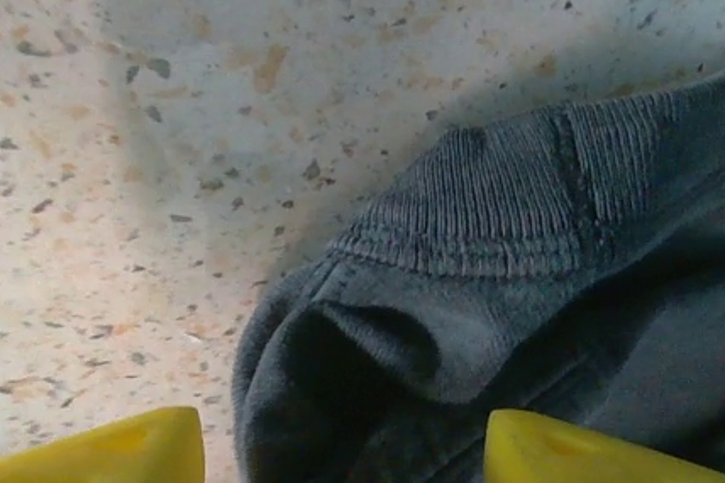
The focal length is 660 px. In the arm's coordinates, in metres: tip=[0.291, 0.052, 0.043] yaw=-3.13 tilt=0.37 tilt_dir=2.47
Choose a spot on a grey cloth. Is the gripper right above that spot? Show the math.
Grey cloth: at (644, 268)
Spot straight below the gripper: (310, 341)
Gap right in the image ≈ 0.057 m
Gap up in the image ≈ 0.004 m
Image right, in the arm's axes = (cos(yaw), sin(yaw)) = (cos(-3.13), sin(-3.13)) = (-1.000, -0.012)
Image up, in the arm's axes = (-sin(yaw), cos(yaw)) = (0.012, -1.000)
Move = gap right · image right + gap up · image up = 0.057 · (-1.000, -0.012) + 0.004 · (0.012, -1.000) = (-0.057, -0.005) m
New position = tip + move = (0.291, 0.052) + (-0.057, -0.005) = (0.234, 0.047) m
Length of the move = √((-0.057)² + (-0.005)²) = 0.057 m
Lined up (within 0.02 m)? 0.057 ≥ 0.02, so no
